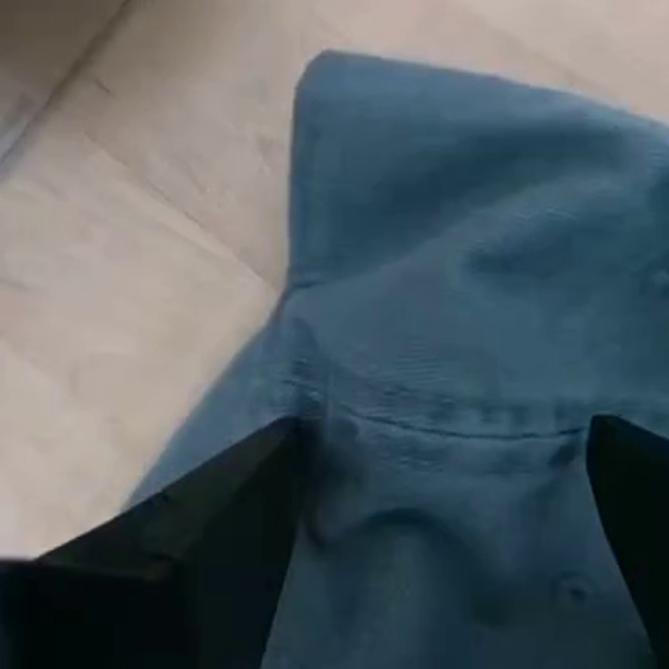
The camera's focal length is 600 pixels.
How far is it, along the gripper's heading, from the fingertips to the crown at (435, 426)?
0.7 centimeters
